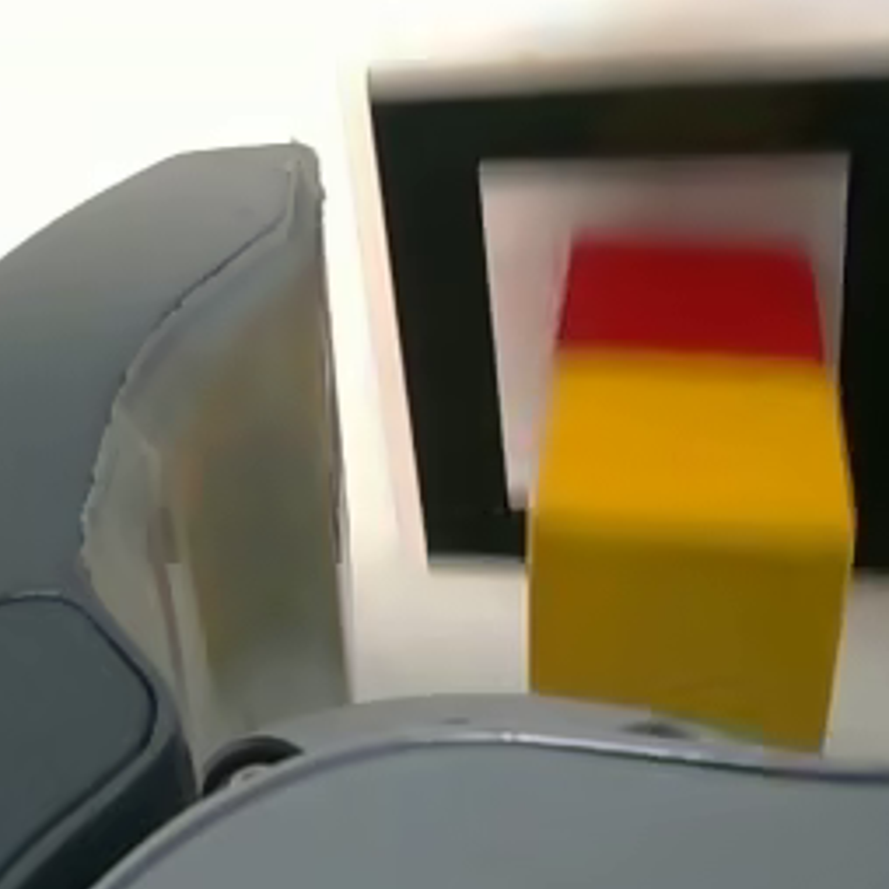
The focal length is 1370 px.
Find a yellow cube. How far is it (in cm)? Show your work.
Pixel: (691, 502)
Edge pixels: (534, 516), (850, 561)
Span in the image = sqrt((850 - 534)**2 + (561 - 516)**2) = 319 px
True span ~ 4.0 cm
Distance = focal length * true span / span in the image = 1370 * 4.0 / 319 = 17.2 cm
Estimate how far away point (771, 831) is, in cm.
5.7
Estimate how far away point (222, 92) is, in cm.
24.5
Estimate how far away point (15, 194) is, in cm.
26.6
